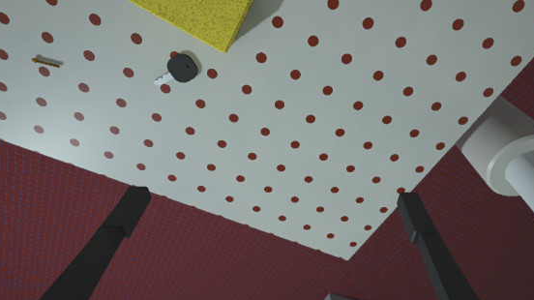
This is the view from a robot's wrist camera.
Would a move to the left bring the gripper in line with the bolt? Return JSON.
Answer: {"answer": true}
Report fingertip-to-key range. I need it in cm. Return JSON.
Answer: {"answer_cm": 23.5}
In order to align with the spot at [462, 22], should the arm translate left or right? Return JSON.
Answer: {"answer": "right"}
